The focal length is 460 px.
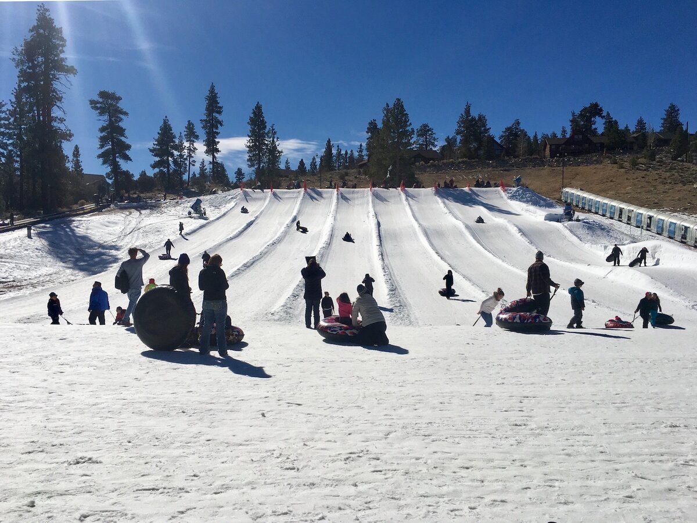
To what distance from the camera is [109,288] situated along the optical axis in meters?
20.2

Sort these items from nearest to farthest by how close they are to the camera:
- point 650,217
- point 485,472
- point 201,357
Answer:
1. point 485,472
2. point 201,357
3. point 650,217

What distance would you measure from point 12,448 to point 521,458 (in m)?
4.51

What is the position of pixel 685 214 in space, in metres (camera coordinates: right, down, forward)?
(26.97, -3.79, 36.47)

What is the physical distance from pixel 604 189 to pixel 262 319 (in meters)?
51.7

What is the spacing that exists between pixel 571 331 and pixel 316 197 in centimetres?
3611

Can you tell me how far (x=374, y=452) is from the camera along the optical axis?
4230 mm

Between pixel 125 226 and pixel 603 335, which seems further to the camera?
pixel 125 226

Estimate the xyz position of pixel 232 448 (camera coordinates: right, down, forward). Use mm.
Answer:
(-1060, 1714, 4164)

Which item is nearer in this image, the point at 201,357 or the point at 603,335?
the point at 201,357

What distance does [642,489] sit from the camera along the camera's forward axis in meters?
3.76

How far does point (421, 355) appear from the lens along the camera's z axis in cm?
823

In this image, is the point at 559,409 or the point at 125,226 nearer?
the point at 559,409

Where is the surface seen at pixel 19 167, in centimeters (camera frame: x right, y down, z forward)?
(-3834, -1100, 5303)

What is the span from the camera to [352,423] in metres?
4.89

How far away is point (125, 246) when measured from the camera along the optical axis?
32156 millimetres

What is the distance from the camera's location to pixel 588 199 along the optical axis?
4134cm

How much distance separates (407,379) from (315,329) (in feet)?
18.3

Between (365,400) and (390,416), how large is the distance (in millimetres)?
559

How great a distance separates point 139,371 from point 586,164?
3309 inches

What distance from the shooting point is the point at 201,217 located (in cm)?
3962

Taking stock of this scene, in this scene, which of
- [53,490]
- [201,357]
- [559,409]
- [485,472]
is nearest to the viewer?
[53,490]

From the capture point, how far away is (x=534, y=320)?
35.5ft
